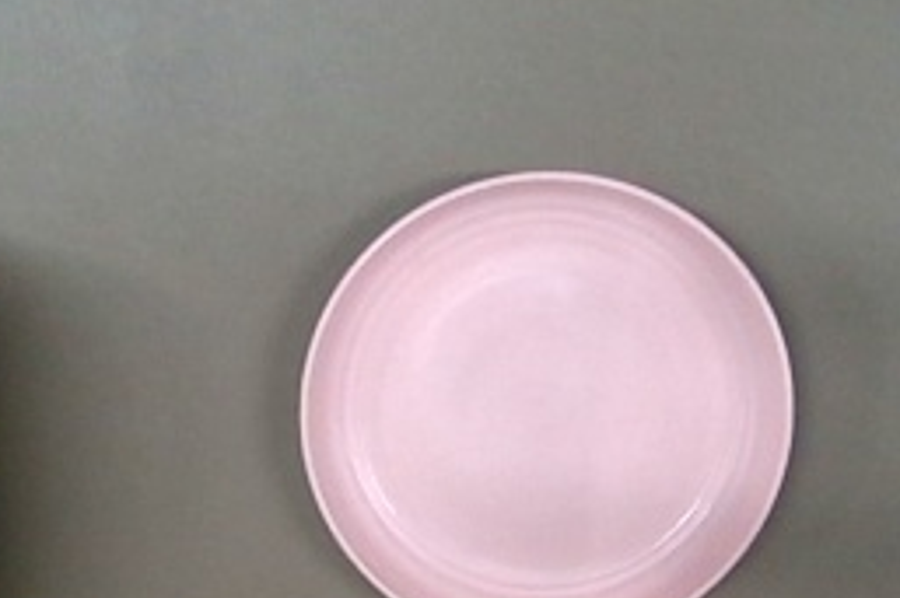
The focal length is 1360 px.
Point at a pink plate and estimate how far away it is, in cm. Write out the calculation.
Position in the image: (551, 403)
Edge pixels: (302, 410), (793, 410)
Apparent span = 793 - 302 = 491 px
Real span: about 20.0 cm
Distance from the camera = focal length * real span / apparent span = 1360 * 20.0 / 491 = 55.4 cm
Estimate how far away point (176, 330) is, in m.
0.570
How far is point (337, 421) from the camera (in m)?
0.566
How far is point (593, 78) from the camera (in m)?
0.534
